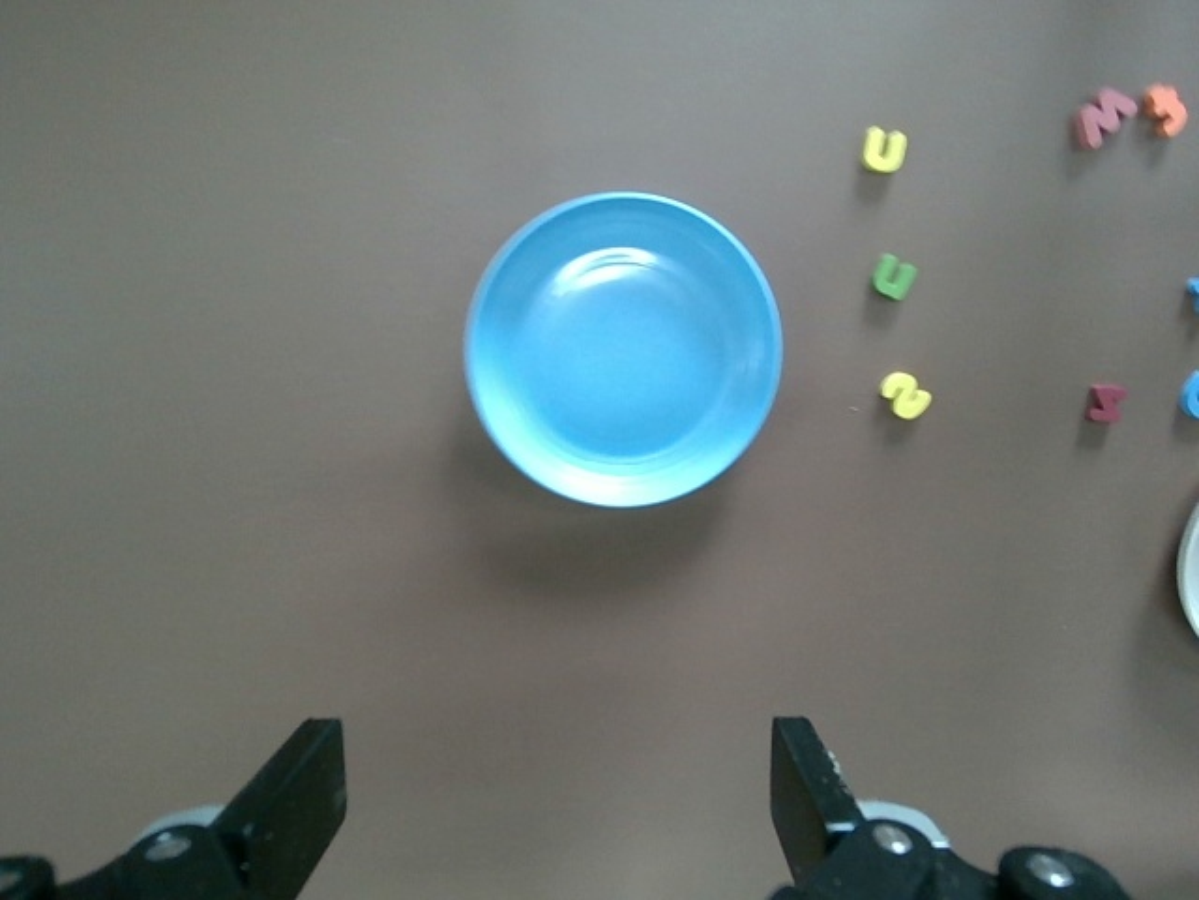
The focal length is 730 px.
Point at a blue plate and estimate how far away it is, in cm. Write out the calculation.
Pixel: (621, 351)
Opposite edges: (463, 349), (782, 349)
Apparent span = 782 - 463 = 319 px
True span ≈ 20.0 cm
Depth = focal length · true span / apparent span = 730 · 20.0 / 319 = 45.8 cm
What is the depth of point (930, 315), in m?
0.487
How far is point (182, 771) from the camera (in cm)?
53.3
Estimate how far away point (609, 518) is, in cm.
50.6
